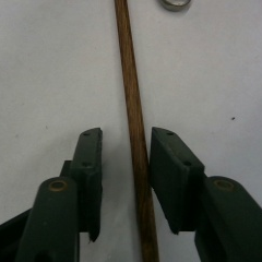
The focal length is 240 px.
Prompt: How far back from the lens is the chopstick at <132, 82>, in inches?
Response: 4 in

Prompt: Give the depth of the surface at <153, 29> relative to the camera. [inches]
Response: 5 in

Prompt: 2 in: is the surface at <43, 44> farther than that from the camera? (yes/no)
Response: Yes

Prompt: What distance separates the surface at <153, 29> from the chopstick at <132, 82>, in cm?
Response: 3 cm

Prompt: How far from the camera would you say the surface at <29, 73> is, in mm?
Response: 111 mm

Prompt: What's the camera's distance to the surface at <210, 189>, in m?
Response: 0.07 m

